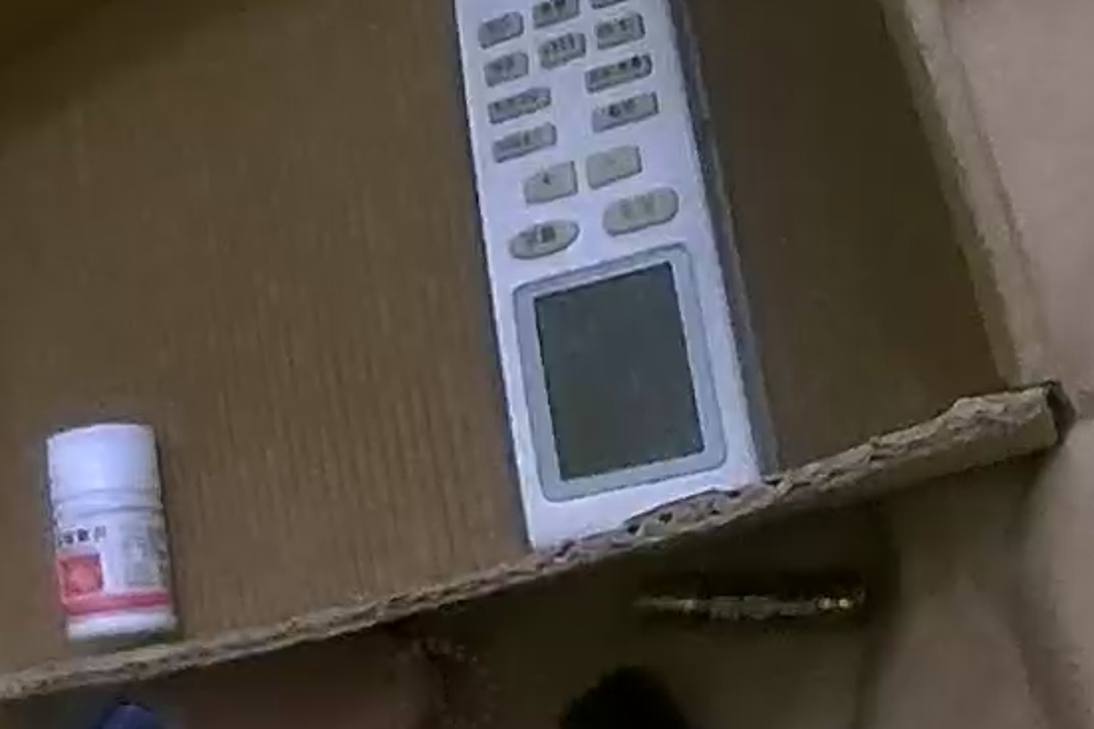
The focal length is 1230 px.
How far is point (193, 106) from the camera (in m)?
0.285
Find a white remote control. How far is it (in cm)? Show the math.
Pixel: (612, 287)
Edge pixels: (483, 239), (716, 200)
Apparent span = sqrt((716 - 483)^2 + (239 - 200)^2) = 236 px
Physical span: about 4.5 cm
Distance from the camera = focal length * physical span / apparent span = 1230 * 4.5 / 236 = 23.5 cm
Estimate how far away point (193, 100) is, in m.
0.285
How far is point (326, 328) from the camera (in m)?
0.260
